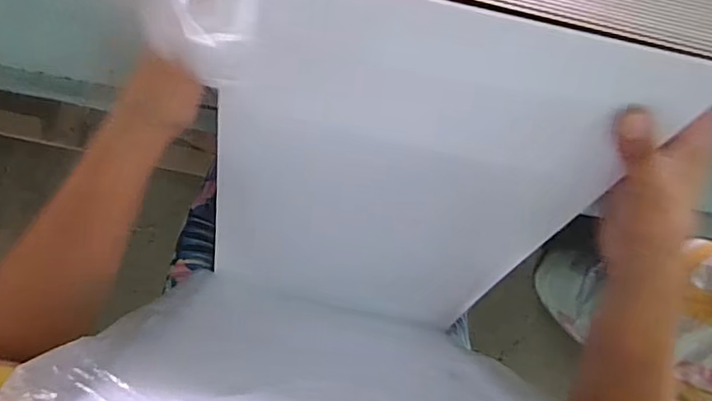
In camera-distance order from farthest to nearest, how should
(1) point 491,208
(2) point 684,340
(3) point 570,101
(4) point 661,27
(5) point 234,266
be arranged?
(2) point 684,340 > (5) point 234,266 > (1) point 491,208 > (3) point 570,101 > (4) point 661,27

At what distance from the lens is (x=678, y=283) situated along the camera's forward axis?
1.108 feet

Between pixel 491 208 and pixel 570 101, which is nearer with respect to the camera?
pixel 570 101

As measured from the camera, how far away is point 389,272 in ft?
1.652

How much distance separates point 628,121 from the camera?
300 millimetres

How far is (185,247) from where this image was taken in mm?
575

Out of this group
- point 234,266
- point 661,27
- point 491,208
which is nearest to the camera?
point 661,27

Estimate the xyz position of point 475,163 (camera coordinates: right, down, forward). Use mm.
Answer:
(88, -26, 415)

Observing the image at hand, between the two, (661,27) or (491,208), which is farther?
(491,208)

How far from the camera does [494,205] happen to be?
1.406ft

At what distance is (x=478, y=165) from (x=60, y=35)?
338mm

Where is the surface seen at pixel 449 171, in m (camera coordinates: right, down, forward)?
(0.071, -0.021, 0.428)

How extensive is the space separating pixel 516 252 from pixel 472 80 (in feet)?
0.472

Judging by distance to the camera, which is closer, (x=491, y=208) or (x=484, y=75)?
(x=484, y=75)

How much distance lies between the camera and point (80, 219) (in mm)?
316

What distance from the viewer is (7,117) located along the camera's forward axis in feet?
3.285

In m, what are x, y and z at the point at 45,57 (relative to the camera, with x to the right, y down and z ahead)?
(-0.241, -0.110, 0.404)

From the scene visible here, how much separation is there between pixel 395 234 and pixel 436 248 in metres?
0.038

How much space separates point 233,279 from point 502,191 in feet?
0.818

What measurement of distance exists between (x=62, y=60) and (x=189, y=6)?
24.3 centimetres

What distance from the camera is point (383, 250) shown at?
0.490m

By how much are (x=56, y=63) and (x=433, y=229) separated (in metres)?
0.331

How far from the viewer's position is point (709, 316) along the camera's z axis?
941 millimetres
